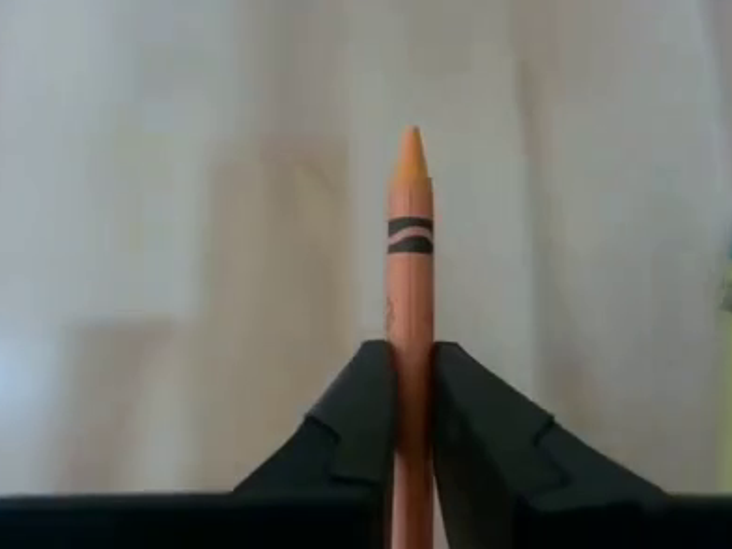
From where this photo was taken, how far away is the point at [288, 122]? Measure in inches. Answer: 6.7 inches
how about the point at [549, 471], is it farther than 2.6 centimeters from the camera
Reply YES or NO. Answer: YES
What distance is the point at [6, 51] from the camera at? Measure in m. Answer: 0.206 meters
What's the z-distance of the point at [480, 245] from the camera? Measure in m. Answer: 0.148 meters
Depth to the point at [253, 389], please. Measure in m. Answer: 0.154 meters
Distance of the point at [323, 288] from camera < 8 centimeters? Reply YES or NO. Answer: NO
